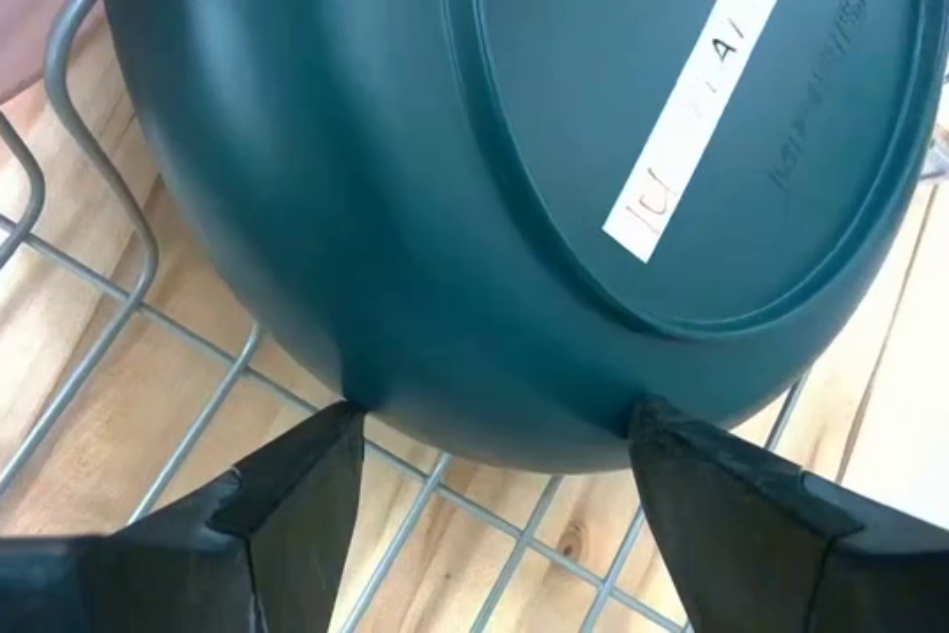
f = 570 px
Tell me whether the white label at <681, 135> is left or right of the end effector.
It's right for the white label at <681, 135>.
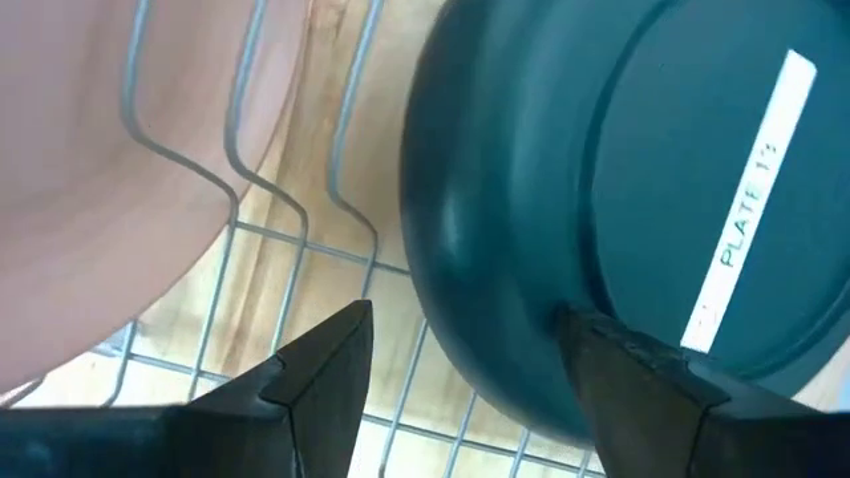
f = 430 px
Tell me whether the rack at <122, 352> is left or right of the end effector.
It's left for the rack at <122, 352>.
